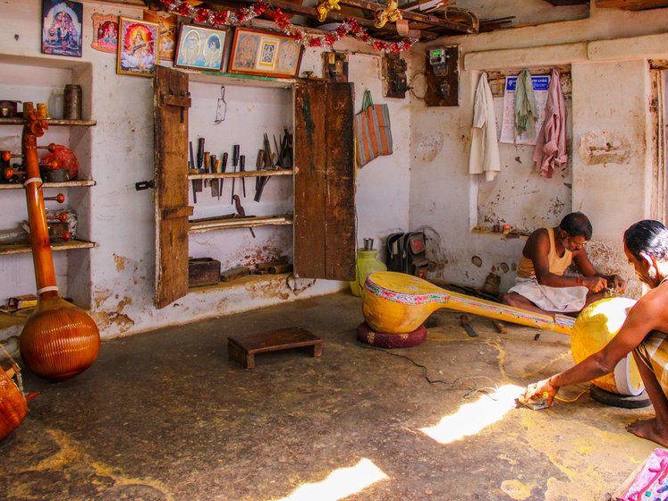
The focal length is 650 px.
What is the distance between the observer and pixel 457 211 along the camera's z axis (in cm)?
771

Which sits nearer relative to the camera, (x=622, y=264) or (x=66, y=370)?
(x=66, y=370)

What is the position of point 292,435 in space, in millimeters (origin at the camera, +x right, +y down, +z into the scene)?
(-252, 1135, 4025)

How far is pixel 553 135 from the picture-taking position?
22.1 ft

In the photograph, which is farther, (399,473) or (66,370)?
(66,370)

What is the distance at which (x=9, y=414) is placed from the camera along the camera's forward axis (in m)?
3.79

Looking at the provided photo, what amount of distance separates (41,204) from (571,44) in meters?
5.09

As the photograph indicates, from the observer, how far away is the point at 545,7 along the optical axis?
22.4 ft

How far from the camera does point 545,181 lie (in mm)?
7060

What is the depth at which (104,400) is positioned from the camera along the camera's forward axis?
4.57 meters

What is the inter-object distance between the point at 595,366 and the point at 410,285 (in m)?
2.12

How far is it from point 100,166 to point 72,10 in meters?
1.27

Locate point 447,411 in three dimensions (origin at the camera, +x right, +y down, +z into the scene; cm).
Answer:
(76, 107, 435)

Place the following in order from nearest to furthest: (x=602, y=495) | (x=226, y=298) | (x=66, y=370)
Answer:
1. (x=602, y=495)
2. (x=66, y=370)
3. (x=226, y=298)

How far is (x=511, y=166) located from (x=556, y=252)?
152cm

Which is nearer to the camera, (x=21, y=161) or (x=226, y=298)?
(x=21, y=161)

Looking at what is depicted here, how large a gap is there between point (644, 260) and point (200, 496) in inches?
106

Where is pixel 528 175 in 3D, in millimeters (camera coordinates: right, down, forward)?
(2155, -825, 7192)

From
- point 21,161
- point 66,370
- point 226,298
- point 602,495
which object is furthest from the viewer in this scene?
point 226,298

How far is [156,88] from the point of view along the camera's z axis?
18.0ft

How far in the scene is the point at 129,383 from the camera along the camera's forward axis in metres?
4.88

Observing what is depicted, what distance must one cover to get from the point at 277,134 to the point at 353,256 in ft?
5.50

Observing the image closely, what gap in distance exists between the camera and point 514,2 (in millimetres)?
7047
